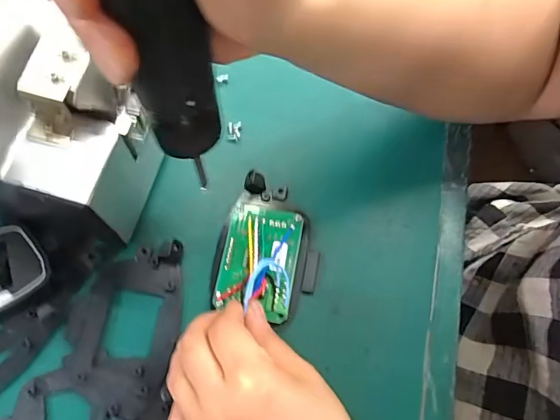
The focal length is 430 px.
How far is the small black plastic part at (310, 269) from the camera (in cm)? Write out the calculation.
Edge pixels: (314, 249), (306, 294)
True size ≈ 3.1 cm
Size in the image = √((314 − 306)² + (294 − 249)²) = 46 px
Depth = focal length × true size / size in the image = 430 × 3.1 / 46 = 29.0 cm
